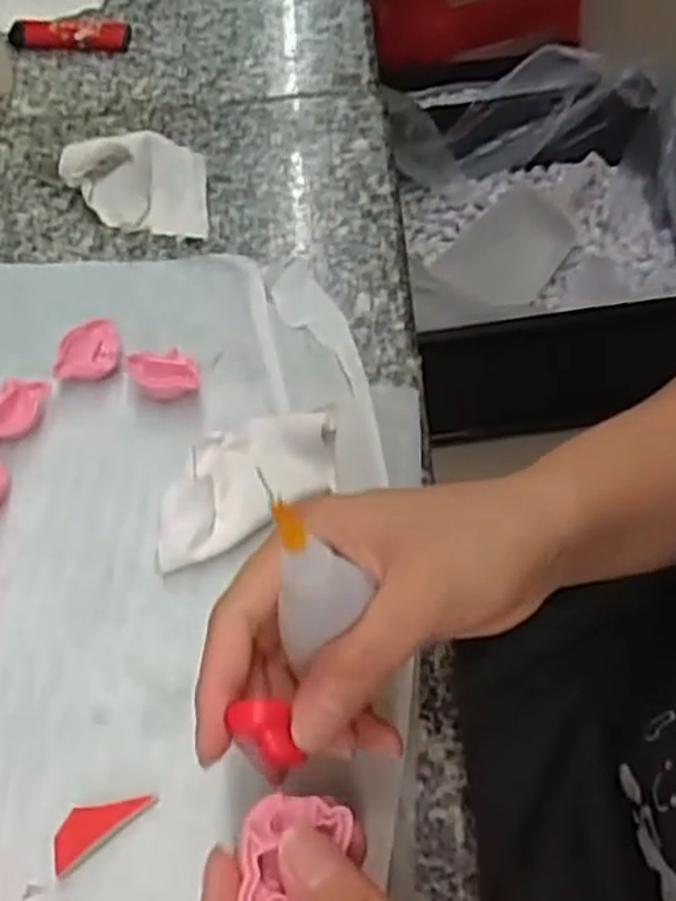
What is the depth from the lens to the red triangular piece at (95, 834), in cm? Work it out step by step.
Opposite edges: (54, 875), (151, 795)
Real span across the line of sight ≈ 4.3 cm
Span in the image = √((151 - 54)² + (875 - 795)²) = 126 px
Focal length ≈ 840 px
Depth = focal length · real span / span in the image = 840 · 4.3 / 126 = 28.7 cm
